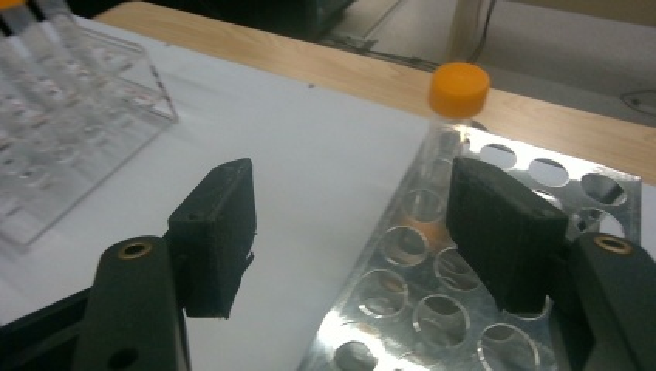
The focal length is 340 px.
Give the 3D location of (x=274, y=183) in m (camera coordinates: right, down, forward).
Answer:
(-0.041, -0.003, 0.261)

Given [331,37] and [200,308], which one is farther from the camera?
[331,37]

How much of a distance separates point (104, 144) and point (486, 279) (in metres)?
0.30

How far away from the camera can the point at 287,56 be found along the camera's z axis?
1.351 feet

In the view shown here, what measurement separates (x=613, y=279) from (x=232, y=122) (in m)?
0.29

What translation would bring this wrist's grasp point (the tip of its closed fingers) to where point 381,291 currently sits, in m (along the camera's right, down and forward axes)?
(0.012, 0.033, 0.019)

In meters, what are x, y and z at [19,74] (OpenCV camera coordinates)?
(-0.226, -0.082, 0.245)

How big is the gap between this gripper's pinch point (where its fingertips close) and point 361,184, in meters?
0.15

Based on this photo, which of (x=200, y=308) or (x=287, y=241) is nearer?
(x=200, y=308)

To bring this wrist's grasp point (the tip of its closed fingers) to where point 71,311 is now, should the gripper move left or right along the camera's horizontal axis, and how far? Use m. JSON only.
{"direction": "left", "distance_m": 0.057}

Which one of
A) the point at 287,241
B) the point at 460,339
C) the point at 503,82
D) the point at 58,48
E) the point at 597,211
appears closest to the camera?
the point at 460,339

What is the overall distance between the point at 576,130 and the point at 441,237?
0.26 meters

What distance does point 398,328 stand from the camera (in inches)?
4.83

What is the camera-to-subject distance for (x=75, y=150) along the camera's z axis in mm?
249

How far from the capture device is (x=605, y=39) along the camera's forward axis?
1637 millimetres

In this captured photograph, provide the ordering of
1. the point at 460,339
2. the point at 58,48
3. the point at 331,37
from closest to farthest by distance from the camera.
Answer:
1. the point at 460,339
2. the point at 58,48
3. the point at 331,37

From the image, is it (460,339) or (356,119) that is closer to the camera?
(460,339)

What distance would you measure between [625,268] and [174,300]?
0.08 metres

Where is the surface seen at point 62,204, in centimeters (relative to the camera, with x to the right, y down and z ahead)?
(-20.1, 1.4, 25.3)

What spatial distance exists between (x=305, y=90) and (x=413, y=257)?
0.779 ft

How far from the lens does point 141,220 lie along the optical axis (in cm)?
24.5

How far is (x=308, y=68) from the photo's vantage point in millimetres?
393

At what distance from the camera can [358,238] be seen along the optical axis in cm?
22.9

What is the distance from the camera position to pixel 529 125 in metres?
0.32

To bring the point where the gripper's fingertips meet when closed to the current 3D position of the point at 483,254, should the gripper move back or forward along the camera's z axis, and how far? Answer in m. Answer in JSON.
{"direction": "back", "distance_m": 0.026}

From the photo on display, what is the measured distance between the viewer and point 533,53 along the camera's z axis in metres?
1.58

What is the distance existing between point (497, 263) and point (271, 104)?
0.907 feet
